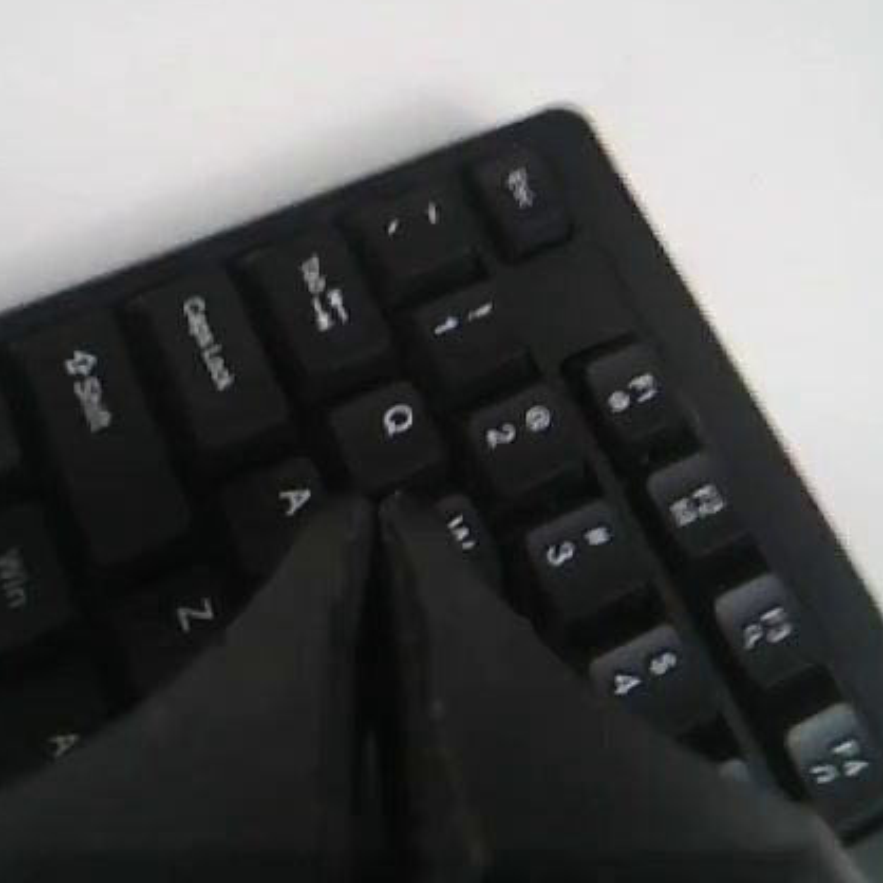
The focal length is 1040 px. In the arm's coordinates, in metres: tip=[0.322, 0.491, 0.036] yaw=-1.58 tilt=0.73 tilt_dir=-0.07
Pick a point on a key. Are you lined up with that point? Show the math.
Key: pixel (294, 499)
Where the gripper would land if lowered vertically: (346, 655)
Offset right in the image ≈ -0.009 m
Offset up in the image ≈ 0.020 m
Image right, in the arm's axes = (cos(yaw), sin(yaw)) = (cos(-1.58), sin(-1.58)) = (-0.009, -1.000)
Image up, in the arm's axes = (-sin(yaw), cos(yaw)) = (1.000, -0.009)
Move = offset right × image right + offset up × image up = -0.009 × (-0.009, -1.000) + 0.020 × (1.000, -0.009) = (0.020, 0.009) m
Target = tip + move = (0.322, 0.491) + (0.020, 0.009) = (0.342, 0.500) m
Distance to move = √(0.020² + 0.009²) = 0.022 m
Lined up (within 0.02 m)? 0.022 ≥ 0.02, so no
